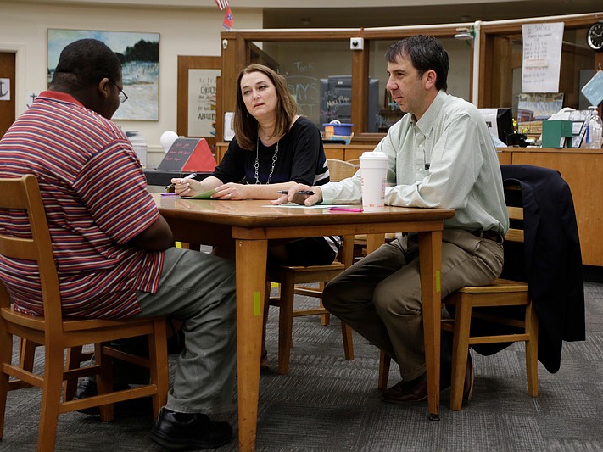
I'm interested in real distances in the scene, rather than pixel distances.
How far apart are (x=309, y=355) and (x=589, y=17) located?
4.22m

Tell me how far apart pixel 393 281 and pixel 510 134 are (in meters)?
3.87

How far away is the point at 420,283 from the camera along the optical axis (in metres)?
2.35

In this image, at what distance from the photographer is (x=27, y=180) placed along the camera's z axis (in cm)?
171

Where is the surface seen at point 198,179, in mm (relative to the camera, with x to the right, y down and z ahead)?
(-509, -231, 3729)

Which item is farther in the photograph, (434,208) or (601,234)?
(601,234)

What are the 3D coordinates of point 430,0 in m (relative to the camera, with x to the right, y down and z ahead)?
(1.60, -2.80, 9.36)

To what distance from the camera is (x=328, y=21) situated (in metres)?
11.1

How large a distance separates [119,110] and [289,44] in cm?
276

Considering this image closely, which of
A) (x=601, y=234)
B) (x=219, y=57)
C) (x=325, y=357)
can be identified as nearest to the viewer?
(x=325, y=357)

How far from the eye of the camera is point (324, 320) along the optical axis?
150 inches

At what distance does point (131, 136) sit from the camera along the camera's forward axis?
941 cm

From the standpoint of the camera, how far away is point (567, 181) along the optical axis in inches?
211

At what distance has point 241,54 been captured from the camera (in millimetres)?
7301

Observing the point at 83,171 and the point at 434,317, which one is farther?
the point at 434,317

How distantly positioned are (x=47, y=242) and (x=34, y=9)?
8896mm

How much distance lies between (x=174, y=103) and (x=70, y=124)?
8.37 meters

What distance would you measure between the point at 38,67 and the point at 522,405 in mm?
8753

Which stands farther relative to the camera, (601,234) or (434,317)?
(601,234)

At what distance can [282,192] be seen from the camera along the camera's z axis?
8.05 feet

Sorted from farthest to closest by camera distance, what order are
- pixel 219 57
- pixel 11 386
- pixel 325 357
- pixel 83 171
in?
pixel 219 57 → pixel 325 357 → pixel 11 386 → pixel 83 171

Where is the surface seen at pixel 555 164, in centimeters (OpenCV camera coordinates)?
(182, -44, 541)

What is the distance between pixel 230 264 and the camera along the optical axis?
6.73 feet
